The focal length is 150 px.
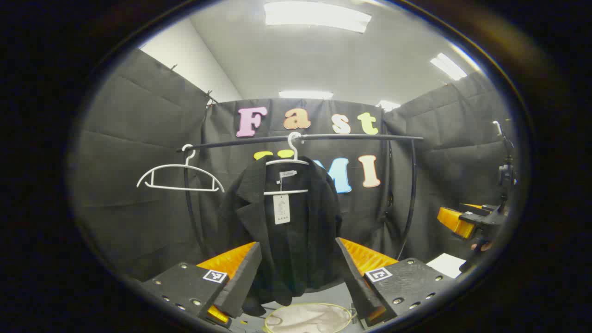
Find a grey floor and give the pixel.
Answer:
[333,293]

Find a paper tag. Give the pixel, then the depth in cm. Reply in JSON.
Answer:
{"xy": [281, 209], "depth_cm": 40.7}

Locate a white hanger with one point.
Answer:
[294,160]

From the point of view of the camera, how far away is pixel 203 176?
43.80 inches

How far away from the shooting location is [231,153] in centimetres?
119.6

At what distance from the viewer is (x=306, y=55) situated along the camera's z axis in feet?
5.716

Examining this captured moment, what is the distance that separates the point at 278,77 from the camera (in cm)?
235.2

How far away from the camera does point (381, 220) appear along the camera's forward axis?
1158mm

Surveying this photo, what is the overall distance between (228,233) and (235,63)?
9.468 ft

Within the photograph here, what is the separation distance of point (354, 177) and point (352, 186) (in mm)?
84

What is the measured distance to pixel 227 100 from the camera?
2.135m

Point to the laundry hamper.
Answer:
[308, 318]

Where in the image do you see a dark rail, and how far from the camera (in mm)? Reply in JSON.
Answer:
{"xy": [305, 138], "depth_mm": 466}

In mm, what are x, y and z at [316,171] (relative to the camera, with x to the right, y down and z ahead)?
(64, 14, 452)

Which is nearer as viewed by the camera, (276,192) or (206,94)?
(276,192)

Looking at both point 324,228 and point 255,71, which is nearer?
point 324,228

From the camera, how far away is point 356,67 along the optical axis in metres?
1.855

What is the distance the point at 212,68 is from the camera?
151.5cm

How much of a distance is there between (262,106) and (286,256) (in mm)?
1404

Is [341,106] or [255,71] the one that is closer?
[341,106]

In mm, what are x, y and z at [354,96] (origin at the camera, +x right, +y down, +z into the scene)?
(1320, -1804, 2792)

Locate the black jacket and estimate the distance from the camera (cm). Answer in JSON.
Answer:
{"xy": [286, 231], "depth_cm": 41.1}

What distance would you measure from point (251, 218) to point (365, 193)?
3.853 ft
